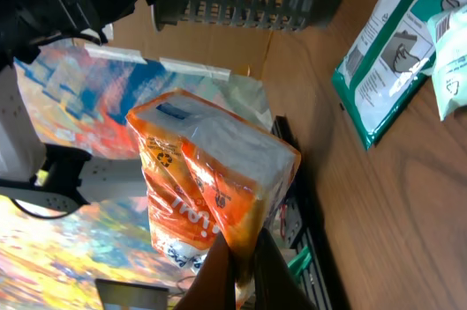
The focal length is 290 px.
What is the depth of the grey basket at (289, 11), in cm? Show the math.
Physical size ~ 27.5 cm
Opposite edges: (153, 11), (334, 11)
Size in pixels = 334 - 153 = 181 px
Distance from the camera = focal length * physical size / size in pixels = 290 * 27.5 / 181 = 44.1 cm
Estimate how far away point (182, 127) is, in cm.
8.5
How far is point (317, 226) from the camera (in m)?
0.407
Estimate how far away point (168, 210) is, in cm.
10.0
